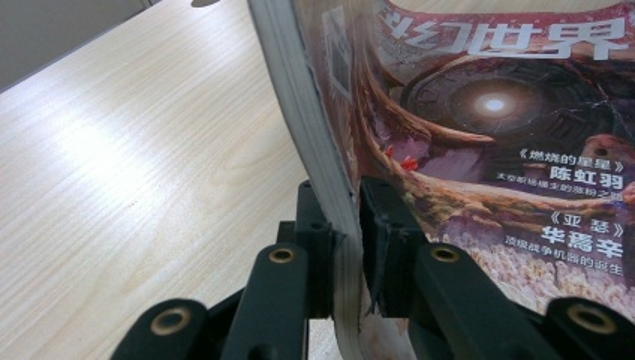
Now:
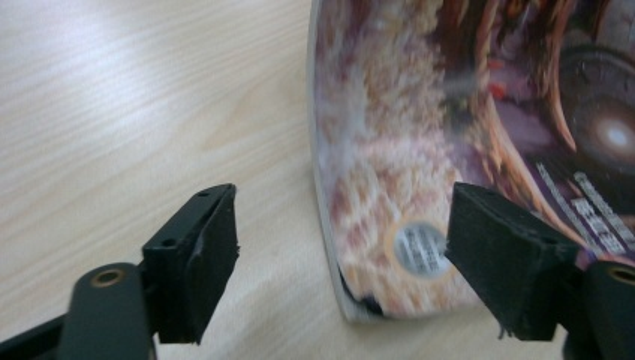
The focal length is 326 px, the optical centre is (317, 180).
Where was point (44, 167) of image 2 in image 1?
out of view
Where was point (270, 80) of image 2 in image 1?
[187, 192]
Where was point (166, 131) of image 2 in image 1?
[92, 279]
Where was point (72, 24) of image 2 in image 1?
[9, 189]
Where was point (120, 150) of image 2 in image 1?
[48, 315]
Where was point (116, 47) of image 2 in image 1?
[47, 200]
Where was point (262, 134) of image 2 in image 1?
[182, 255]
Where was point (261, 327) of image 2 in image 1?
out of view
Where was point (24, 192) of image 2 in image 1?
out of view
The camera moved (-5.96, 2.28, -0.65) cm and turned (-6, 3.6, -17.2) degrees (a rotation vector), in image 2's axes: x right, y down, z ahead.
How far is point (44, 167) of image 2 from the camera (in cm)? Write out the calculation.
Match in image 1: out of view, so can't triangulate
Depth ≈ 16.3 cm
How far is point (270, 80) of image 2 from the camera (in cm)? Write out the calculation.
Match in image 1: (187, 192)
Lens distortion: small
Corrected for the turn = (187, 192) rotated by (6, -3.6, 17.2) degrees = (169, 115)
Shift in x = 169 − 270 = -101 px
Pixels from centre = 169 − 317 = -148 px
Depth = (focal length × move right − pixels from centre × move ahead) / shift = (326 × (-5.96) − (-148) × (-0.65)) / (-101) = (-1942.96 − 96.2) / (-101) = -2039.16 / (-101) = 20.2 cm
